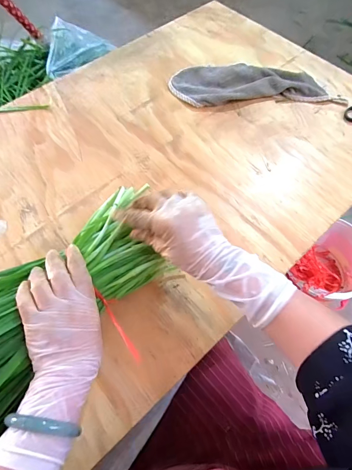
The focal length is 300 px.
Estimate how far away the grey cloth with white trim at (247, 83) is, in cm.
60.0
